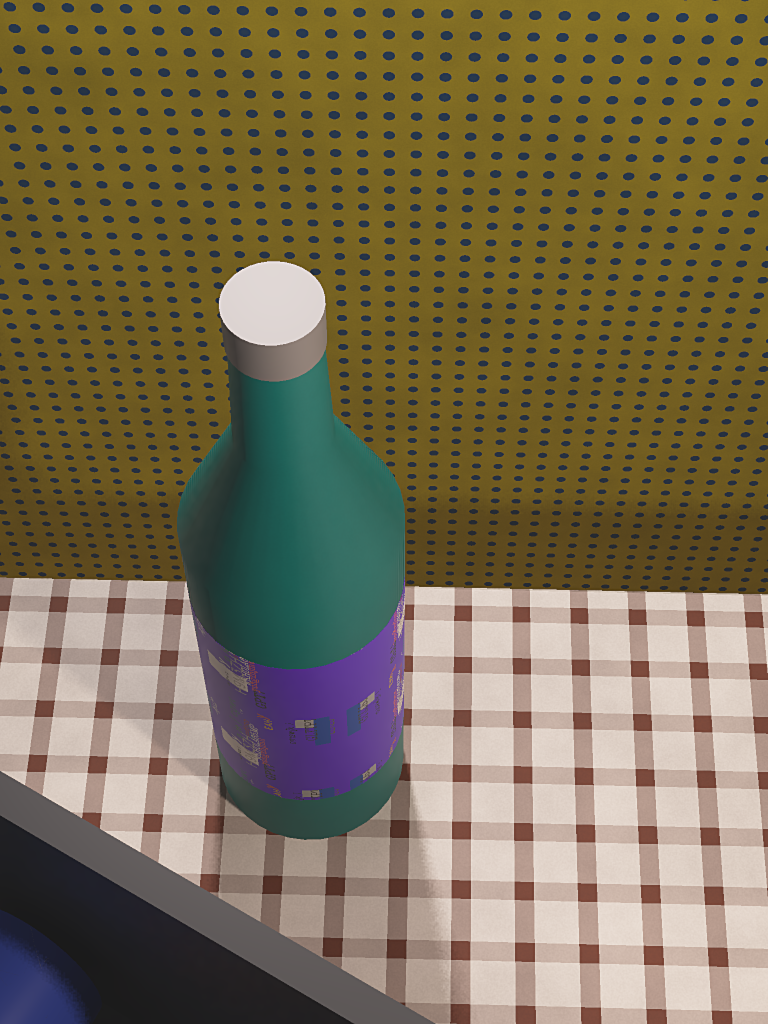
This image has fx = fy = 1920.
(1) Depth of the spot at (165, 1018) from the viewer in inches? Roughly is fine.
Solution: About 28 inches.
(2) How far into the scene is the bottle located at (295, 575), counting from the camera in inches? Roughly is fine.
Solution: About 24 inches.
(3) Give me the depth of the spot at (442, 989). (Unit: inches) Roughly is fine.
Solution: About 29 inches.
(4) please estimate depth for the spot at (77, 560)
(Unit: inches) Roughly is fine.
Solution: About 55 inches.
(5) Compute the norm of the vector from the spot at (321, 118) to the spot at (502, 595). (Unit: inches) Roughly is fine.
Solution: About 12 inches.
